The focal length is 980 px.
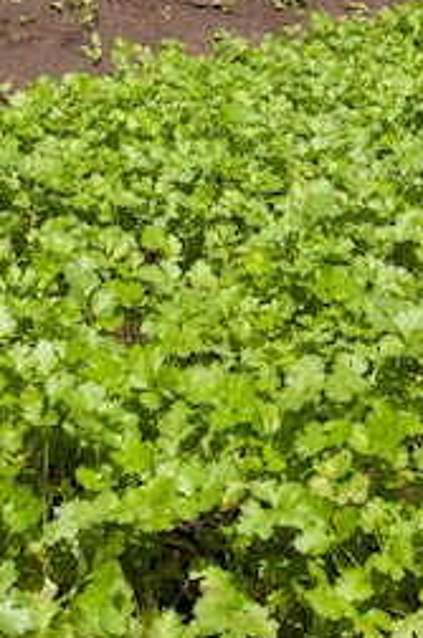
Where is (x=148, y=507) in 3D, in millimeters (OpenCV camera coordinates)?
(-142, 434, 2373)

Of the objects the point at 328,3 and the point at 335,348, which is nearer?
the point at 335,348

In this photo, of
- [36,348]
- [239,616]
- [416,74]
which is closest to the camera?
[239,616]

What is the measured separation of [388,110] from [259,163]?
1.04 metres

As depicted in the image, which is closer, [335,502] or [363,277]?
[335,502]

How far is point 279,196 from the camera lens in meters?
4.35

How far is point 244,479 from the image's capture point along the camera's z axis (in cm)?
266

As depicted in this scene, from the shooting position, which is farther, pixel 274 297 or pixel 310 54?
pixel 310 54

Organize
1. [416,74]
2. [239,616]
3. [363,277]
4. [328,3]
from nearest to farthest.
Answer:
1. [239,616]
2. [363,277]
3. [416,74]
4. [328,3]

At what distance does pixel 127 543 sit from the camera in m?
2.68

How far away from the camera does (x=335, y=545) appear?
246 centimetres

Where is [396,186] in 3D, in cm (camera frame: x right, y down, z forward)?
(85, -61, 440)

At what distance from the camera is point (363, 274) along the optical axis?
11.6 feet

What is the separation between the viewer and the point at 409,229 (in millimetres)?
3754

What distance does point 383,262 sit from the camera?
12.6 feet

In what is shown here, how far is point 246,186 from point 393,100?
5.16 feet

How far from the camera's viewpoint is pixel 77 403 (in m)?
2.66

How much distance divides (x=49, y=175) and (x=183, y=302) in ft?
4.10

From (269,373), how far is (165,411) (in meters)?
0.33

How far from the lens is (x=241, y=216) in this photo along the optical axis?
414cm

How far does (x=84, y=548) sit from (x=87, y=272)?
1143 millimetres

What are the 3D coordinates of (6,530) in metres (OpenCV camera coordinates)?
(-0.53, 0.54, 2.70)

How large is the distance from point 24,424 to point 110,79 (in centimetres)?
355
